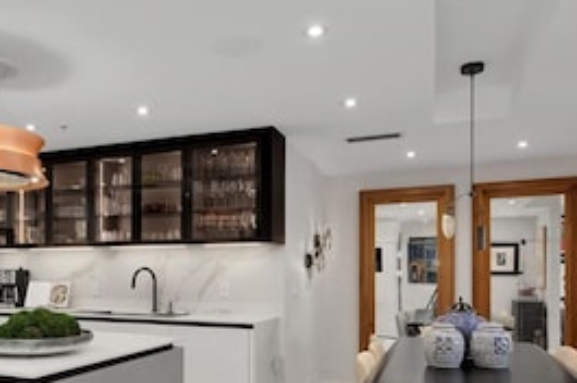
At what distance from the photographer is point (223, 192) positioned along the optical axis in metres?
4.49

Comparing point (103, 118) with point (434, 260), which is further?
point (434, 260)

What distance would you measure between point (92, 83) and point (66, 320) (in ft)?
5.80

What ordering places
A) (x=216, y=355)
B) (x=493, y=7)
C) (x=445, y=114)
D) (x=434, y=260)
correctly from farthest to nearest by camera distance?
1. (x=434, y=260)
2. (x=445, y=114)
3. (x=216, y=355)
4. (x=493, y=7)

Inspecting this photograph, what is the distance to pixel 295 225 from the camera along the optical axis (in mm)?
4937

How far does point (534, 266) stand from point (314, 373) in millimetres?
2525

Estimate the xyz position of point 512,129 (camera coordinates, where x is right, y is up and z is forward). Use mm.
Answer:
(1738, 443, 5088)

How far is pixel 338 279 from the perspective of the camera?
655 centimetres

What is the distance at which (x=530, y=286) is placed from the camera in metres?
6.34

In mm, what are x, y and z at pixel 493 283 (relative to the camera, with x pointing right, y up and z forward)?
(2085, -1038, 6322)

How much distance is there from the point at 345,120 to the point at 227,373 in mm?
2073

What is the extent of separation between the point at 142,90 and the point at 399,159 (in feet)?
10.6

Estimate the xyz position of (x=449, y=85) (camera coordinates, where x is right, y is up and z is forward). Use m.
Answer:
(1.10, 0.72, 4.51)

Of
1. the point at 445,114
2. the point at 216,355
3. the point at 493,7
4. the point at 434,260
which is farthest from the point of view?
the point at 434,260

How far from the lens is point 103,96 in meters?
3.59

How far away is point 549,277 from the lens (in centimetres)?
625

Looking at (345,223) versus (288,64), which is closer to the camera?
(288,64)

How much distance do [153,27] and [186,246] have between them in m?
2.46

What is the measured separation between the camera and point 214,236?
4419 millimetres

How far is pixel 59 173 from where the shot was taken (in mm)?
4921

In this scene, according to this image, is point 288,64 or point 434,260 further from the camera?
point 434,260

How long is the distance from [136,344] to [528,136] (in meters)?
4.14

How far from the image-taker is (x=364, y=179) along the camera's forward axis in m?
6.73
